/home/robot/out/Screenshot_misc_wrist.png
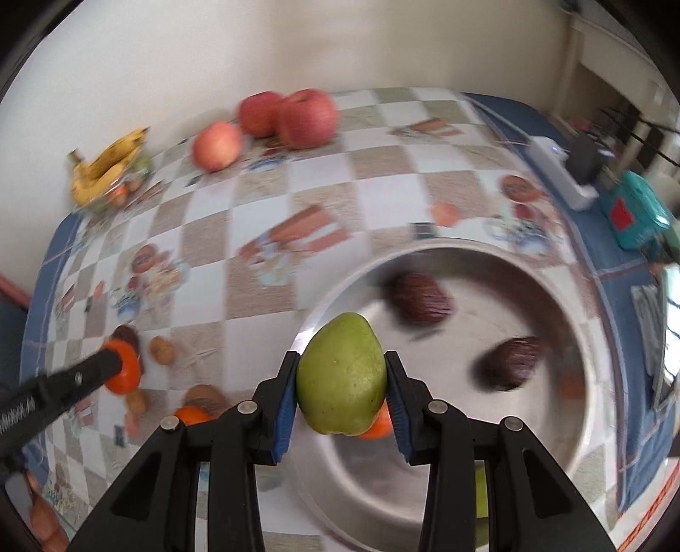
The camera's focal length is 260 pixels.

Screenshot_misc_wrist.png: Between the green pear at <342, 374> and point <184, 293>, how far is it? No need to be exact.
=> around 8 in
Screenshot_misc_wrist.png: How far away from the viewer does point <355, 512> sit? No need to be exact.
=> around 5 in
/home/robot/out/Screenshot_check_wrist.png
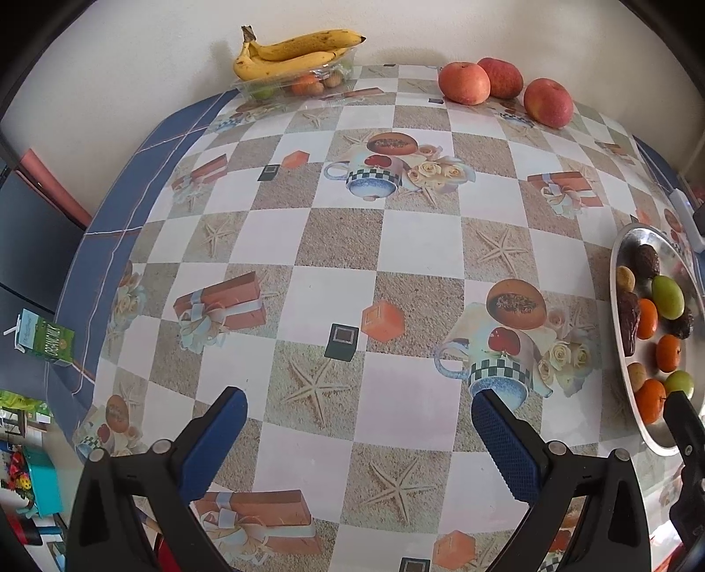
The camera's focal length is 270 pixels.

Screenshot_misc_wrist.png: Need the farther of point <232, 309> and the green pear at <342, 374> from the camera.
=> point <232, 309>
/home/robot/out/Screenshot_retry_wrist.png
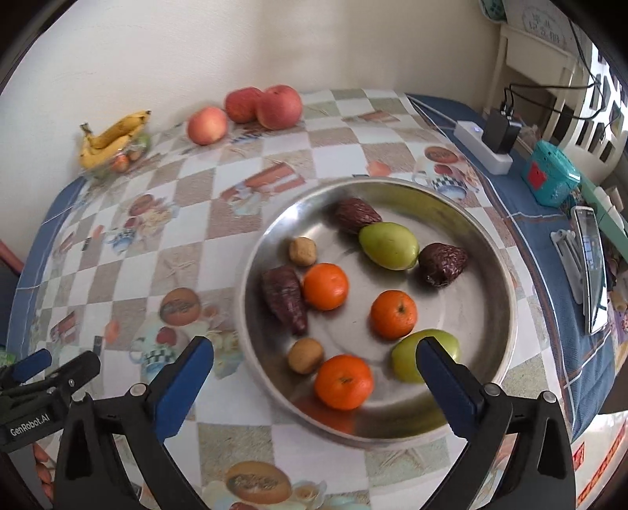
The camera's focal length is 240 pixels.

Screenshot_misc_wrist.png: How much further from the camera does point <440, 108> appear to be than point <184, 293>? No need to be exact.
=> around 3 in
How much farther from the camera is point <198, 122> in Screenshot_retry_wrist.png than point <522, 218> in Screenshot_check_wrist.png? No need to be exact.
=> 4 in
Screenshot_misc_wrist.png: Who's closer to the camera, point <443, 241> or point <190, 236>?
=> point <443, 241>
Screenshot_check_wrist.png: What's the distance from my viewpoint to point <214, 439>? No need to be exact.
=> around 3 in
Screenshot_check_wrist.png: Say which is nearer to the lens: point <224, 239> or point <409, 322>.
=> point <409, 322>
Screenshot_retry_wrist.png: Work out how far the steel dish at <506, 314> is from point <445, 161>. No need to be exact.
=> around 9 in
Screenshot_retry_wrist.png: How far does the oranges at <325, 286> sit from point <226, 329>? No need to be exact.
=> around 4 in
